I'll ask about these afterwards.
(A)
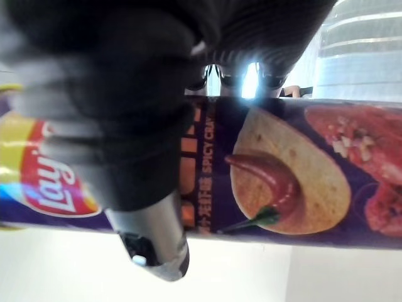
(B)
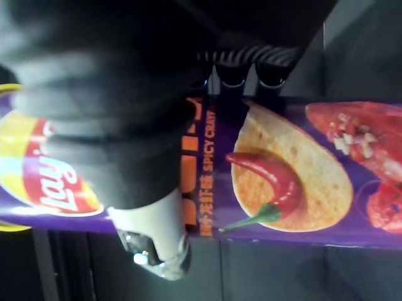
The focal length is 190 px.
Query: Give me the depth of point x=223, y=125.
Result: 85 mm
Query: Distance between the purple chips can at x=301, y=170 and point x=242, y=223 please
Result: 34 mm
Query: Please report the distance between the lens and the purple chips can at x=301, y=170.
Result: 80 mm
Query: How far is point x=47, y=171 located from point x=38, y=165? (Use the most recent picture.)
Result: 4 mm
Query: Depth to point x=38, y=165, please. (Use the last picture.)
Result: 82 mm
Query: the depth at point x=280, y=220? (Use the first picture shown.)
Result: 82 mm
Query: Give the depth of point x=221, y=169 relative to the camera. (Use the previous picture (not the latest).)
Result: 81 mm
